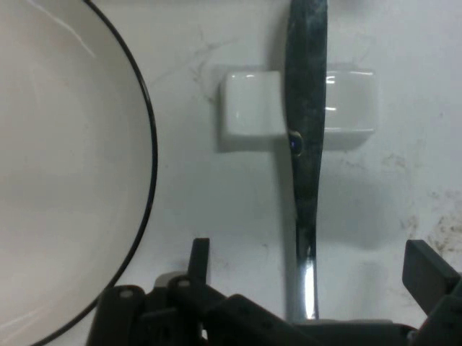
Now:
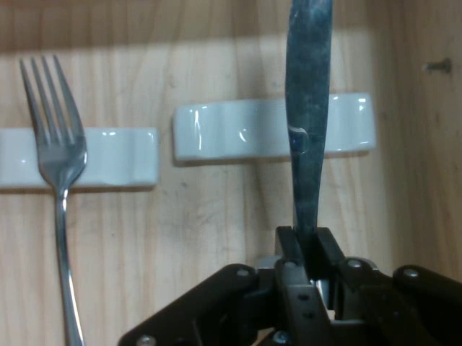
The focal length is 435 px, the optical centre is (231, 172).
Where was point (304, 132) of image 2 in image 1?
moved
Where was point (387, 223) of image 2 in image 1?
out of view
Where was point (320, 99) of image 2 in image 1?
moved
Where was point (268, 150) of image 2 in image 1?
out of view
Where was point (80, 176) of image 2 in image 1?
out of view
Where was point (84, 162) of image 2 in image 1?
out of view
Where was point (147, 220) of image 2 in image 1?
out of view
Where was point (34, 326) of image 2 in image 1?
out of view
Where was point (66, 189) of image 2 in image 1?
out of view
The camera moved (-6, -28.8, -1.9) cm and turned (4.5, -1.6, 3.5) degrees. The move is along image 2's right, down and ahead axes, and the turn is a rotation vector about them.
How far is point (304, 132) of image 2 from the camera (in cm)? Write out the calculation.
In image 1: it moved, so can't triangulate
Estimated depth ≈ 16.5 cm
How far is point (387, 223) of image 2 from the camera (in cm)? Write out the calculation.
In image 1: out of view, so can't triangulate
Estimated depth ≈ 25.1 cm
